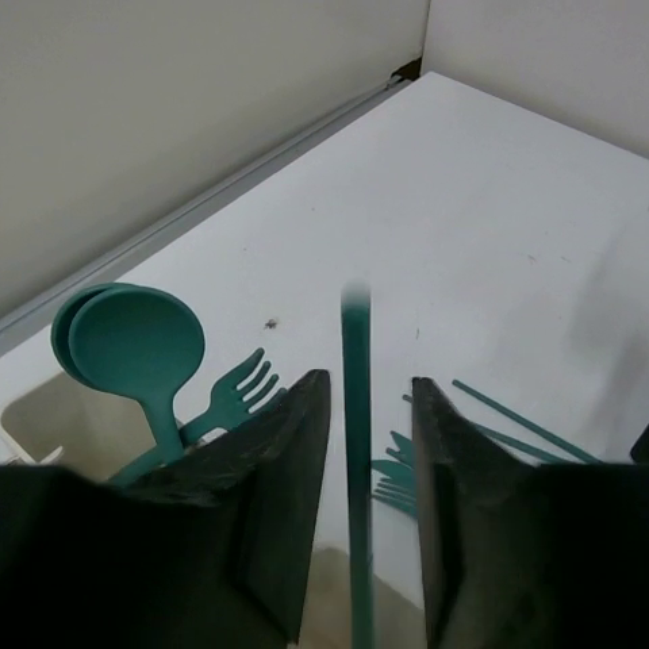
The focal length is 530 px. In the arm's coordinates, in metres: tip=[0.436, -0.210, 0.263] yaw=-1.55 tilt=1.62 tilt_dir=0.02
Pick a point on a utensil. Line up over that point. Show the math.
Utensil: pixel (135, 338)
Spot straight below the gripper: (349, 616)
Error right in the image ≈ -0.077 m
Error up in the image ≈ 0.029 m
Image right, in the arm's axes = (cos(yaw), sin(yaw)) = (cos(-1.55), sin(-1.55)) = (0.021, -1.000)
Image up, in the arm's axes = (-sin(yaw), cos(yaw)) = (1.000, 0.021)
Move = error right * image right + error up * image up = -0.077 * (0.021, -1.000) + 0.029 * (1.000, 0.021) = (0.027, 0.078) m
New position = tip + move = (0.436, -0.210) + (0.027, 0.078) = (0.463, -0.132) m
Length of the move = sqrt(0.027^2 + 0.078^2) = 0.083 m
Already lined up (within 0.02 m)? 0.083 >= 0.02, so no
